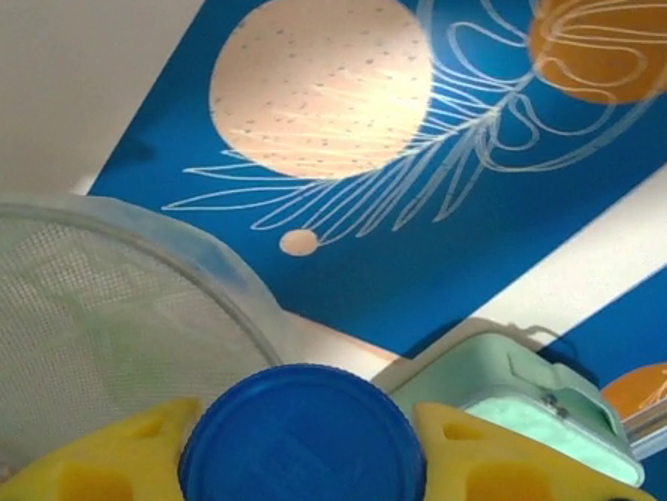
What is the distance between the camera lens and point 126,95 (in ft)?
1.392

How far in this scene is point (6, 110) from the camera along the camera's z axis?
0.418 meters

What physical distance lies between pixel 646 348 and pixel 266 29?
0.623 metres

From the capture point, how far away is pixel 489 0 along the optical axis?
16.29 inches

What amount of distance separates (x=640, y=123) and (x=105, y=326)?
457mm

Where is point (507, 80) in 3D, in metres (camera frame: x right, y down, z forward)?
(0.136, -0.133, 0.462)

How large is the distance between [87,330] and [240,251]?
208 mm

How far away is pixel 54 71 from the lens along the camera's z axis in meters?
0.402

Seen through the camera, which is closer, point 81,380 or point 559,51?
point 81,380

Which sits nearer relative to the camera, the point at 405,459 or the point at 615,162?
the point at 405,459

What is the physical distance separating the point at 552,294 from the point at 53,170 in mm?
516

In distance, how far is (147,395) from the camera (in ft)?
1.254

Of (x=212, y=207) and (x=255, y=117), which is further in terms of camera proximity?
(x=212, y=207)

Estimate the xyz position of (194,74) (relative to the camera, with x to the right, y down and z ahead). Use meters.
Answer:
(-0.102, -0.129, 0.421)

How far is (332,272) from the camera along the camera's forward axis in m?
0.589

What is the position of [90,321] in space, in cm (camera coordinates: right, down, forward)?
(-14.9, 4.4, 35.6)

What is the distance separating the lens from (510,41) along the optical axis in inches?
17.26

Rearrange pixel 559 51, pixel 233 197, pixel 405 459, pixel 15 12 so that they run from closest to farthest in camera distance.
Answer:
1. pixel 405 459
2. pixel 15 12
3. pixel 559 51
4. pixel 233 197

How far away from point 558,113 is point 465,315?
257 millimetres

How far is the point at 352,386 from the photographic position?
0.079 m

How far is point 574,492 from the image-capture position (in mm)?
68

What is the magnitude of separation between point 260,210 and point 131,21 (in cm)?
19.4

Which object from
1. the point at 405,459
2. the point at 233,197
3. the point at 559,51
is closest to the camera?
the point at 405,459
